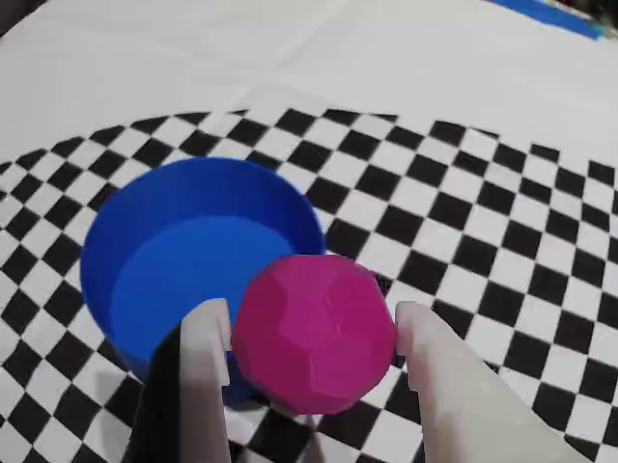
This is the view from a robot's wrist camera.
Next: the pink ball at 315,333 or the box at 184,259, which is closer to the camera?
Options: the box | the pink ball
the pink ball
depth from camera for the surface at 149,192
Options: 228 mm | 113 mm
228 mm
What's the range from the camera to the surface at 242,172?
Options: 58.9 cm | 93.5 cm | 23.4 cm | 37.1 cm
23.4 cm
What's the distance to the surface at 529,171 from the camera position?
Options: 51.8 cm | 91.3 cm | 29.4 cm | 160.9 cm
29.4 cm
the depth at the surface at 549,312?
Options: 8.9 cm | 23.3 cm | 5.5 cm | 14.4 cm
23.3 cm
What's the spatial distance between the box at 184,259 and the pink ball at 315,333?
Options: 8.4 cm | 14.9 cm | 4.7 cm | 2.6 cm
14.9 cm
